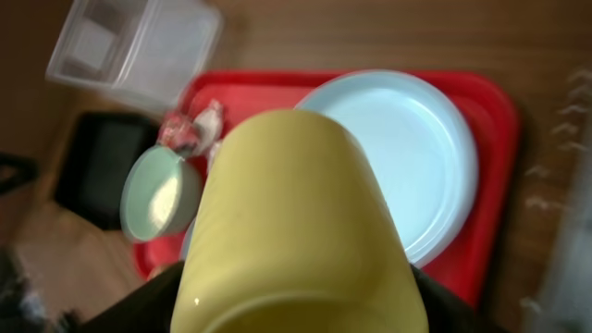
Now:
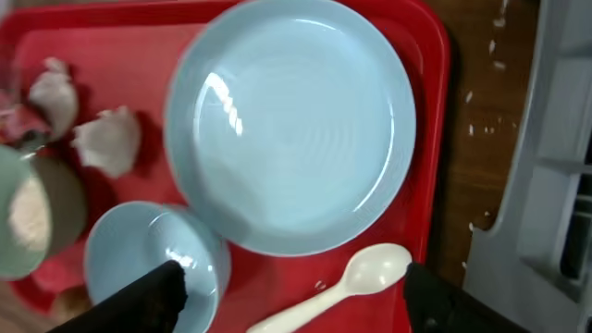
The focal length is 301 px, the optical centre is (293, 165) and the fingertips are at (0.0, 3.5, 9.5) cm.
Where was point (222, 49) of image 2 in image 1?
[325, 106]
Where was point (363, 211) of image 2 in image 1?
[413, 250]
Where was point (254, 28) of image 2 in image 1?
[352, 93]
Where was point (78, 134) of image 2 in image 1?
[213, 149]
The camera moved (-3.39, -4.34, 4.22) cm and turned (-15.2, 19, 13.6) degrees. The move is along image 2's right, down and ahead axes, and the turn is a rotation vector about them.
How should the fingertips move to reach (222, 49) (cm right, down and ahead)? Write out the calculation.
Same point in image 1: (325, 106)
Lens distortion: small
With the camera's turn undone = (325, 106) rotated by (15.2, -19, -13.6) degrees = (195, 19)
Shift in y = 19 − 49 = -30 px
Pixels from centre = 19 − 165 = -146 px
Depth = (focal length × move down − pixels from centre × move ahead) ÷ shift = (301 × (-4.34) − (-146) × 4.22) ÷ (-30) = (-1306.34 − (-616.12)) ÷ (-30) = -690.22 ÷ (-30) = 23.0 cm
Right of the camera = (x − centre x) × depth ÷ focal length = (222 − 293) × 23.0 ÷ 301 = -5.4 cm
Down from the camera = (y − centre y) × depth ÷ focal length = (49 − 165) × 23.0 ÷ 301 = -8.9 cm
From the fingertips = (right, down, depth) − fingertips = (-5.4, -8.9, 23.0) − (0.0, 3.5, 9.5) = (-5.4, -12.4, 13.5) cm
Is that point where the fingertips would close? no
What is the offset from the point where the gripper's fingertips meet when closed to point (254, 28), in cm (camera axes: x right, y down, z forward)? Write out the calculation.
Same point in image 1: (352, 93)
Lens distortion: small
With the camera's turn undone = (352, 93) rotated by (15.2, -19, -13.6) degrees = (221, -1)
Shift in x = 221 − 254 = -33 px
Pixels from centre = 221 − 293 = -72 px
Depth = (focal length × move right − pixels from centre × move ahead) ÷ shift = (301 × (-3.39) − (-72) × 4.22) ÷ (-33) = (-1020.39 − (-303.84)) ÷ (-33) = -716.55 ÷ (-33) = 21.7 cm
Right of the camera = (x − centre x) × depth ÷ focal length = (254 − 293) × 21.7 ÷ 301 = -2.8 cm
Down from the camera = (y − centre y) × depth ÷ focal length = (28 − 165) × 21.7 ÷ 301 = -9.9 cm
From the fingertips = (right, down, depth) − fingertips = (-2.8, -9.9, 21.7) − (0.0, 3.5, 9.5) = (-2.8, -13.4, 12.2) cm
Is that point where the fingertips would close? no
